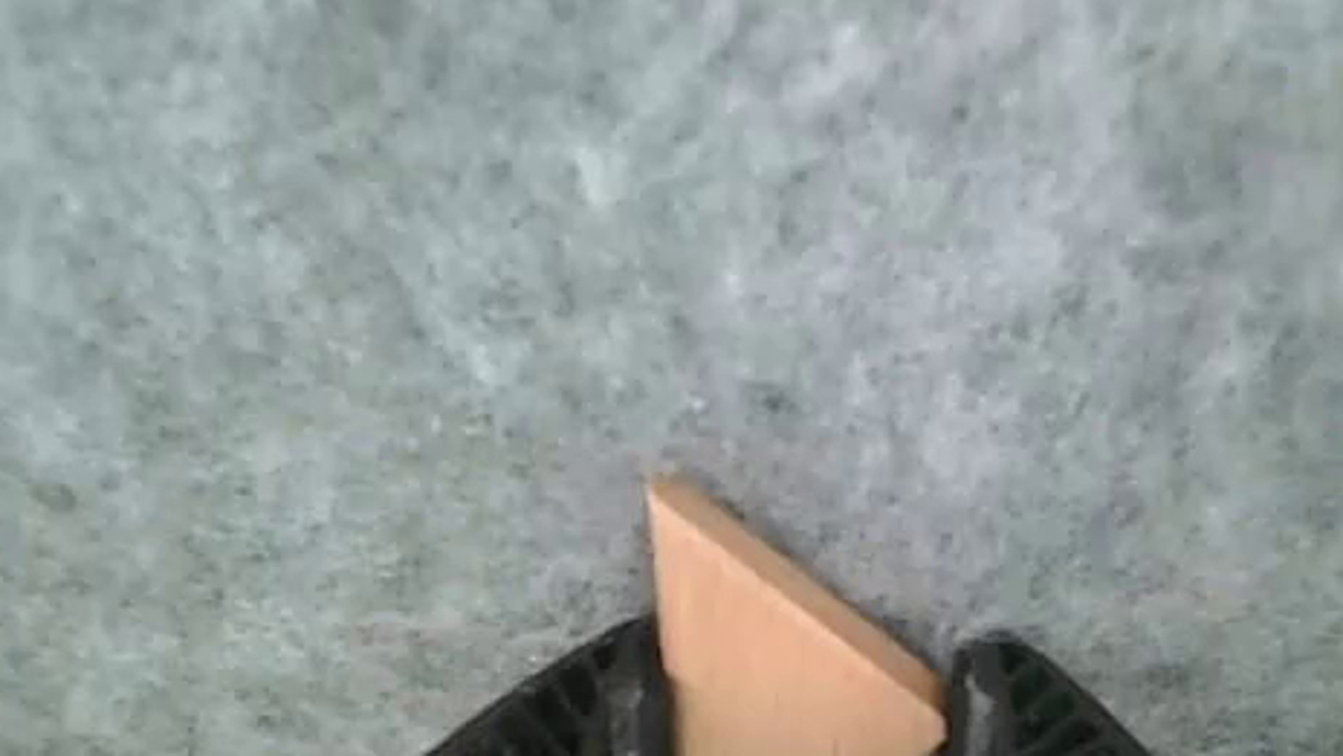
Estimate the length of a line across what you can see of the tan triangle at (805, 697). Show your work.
Real span: about 2.4 cm
Opposite edges: (671, 712), (942, 682)
Apparent span = sqrt((942 - 671)^2 + (712 - 682)^2) = 273 px
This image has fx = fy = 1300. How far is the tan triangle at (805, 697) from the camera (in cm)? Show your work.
Distance = focal length * real span / apparent span = 1300 * 2.4 / 273 = 11.4 cm
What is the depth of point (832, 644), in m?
0.110
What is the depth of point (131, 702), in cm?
12.5
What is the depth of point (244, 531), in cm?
11.7
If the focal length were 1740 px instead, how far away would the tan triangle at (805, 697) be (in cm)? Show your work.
Distance = focal length * real span / apparent span = 1740 * 2.4 / 273 = 15.3 cm
